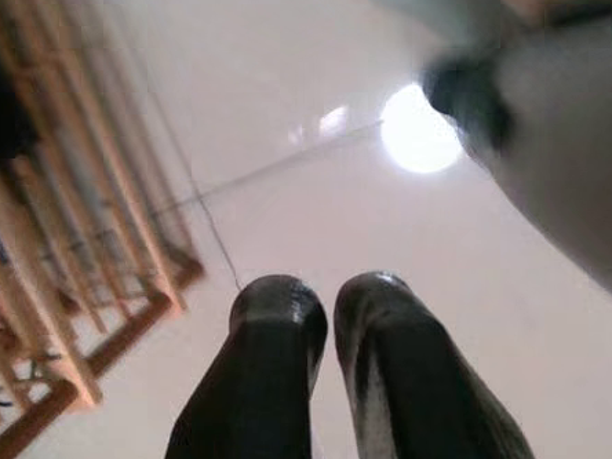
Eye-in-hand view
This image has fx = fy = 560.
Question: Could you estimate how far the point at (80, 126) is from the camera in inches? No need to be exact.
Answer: approx. 25 inches

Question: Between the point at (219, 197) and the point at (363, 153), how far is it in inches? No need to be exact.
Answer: approx. 7 inches

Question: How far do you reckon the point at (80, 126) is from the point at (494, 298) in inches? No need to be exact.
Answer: approx. 20 inches

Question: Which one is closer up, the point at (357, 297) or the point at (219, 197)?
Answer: the point at (357, 297)

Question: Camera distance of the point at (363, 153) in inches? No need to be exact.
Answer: approx. 25 inches

